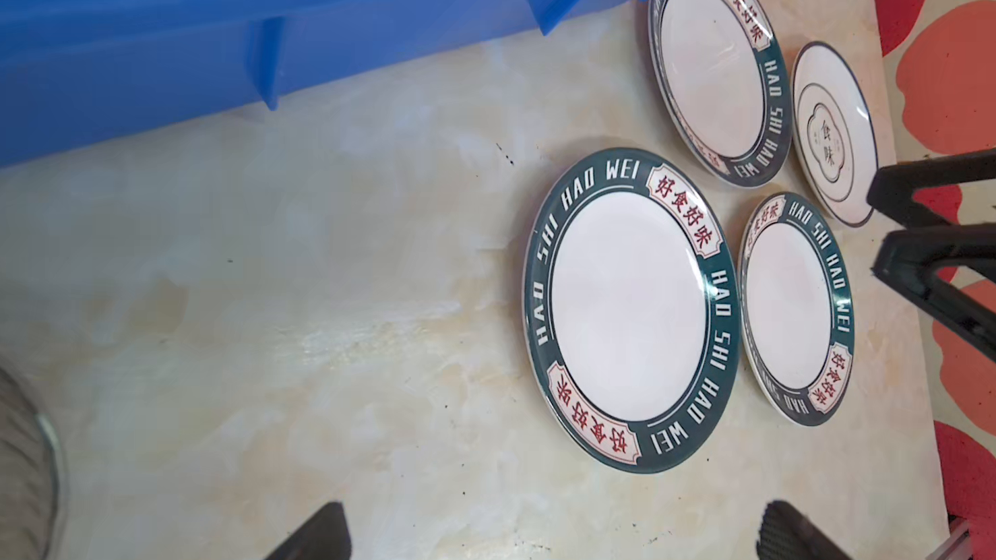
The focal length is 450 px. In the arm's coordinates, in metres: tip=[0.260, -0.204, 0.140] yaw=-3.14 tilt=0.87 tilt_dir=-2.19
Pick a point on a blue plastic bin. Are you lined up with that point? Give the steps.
Blue plastic bin: pixel (79, 46)
Where the gripper would land if lowered vertically: (386, 443)
Offset right in the image ≈ -0.091 m
Offset up in the image ≈ 0.089 m
Image right, in the arm's axes = (cos(yaw), sin(yaw)) = (cos(-3.14), sin(-3.14)) = (-1.000, -0.002)
Image up, in the arm's axes = (-sin(yaw), cos(yaw)) = (0.002, -1.000)
Move = offset right × image right + offset up × image up = -0.091 × (-1.000, -0.002) + 0.089 × (0.002, -1.000) = (0.091, -0.089) m
Target = tip + move = (0.260, -0.204) + (0.091, -0.089) = (0.351, -0.293) m
Length of the move = √(0.091² + (-0.089)²) = 0.127 m
Lined up (within 0.02 m)? 0.127 ≥ 0.02, so no
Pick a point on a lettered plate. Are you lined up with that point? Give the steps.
Lettered plate: pixel (627, 282)
Where the gripper would land if lowered vertically: (386, 443)
Offset right in the image ≈ 0.140 m
Offset up in the image ≈ 0.078 m
Image right, in the arm's axes = (cos(yaw), sin(yaw)) = (cos(-3.14), sin(-3.14)) = (-1.000, -0.002)
Image up, in the arm's axes = (-sin(yaw), cos(yaw)) = (0.002, -1.000)
Move = offset right × image right + offset up × image up = 0.140 × (-1.000, -0.002) + 0.078 × (0.002, -1.000) = (-0.140, -0.078) m
Target = tip + move = (0.260, -0.204) + (-0.140, -0.078) = (0.120, -0.282) m
Length of the move = √((-0.140)² + (-0.078)²) = 0.160 m
Lined up (within 0.02 m)? 0.160 ≥ 0.02, so no
